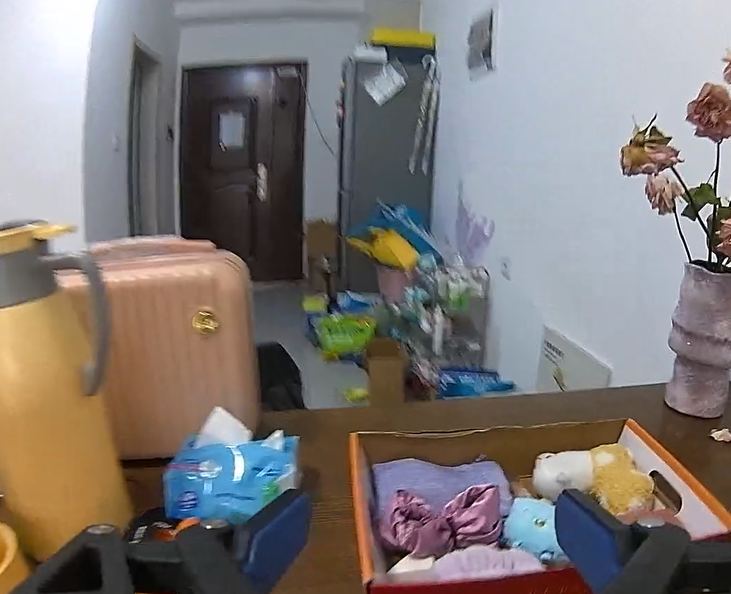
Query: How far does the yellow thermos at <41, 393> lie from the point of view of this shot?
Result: 14.9 in.
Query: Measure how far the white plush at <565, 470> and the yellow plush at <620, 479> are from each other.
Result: 2.4 in.
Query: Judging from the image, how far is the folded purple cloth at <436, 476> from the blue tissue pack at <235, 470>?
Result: 8.1 in.
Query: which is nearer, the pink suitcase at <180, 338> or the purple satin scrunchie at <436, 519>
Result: The purple satin scrunchie.
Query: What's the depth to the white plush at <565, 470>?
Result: 19.4 in.
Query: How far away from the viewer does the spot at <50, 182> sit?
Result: 92.9 in.
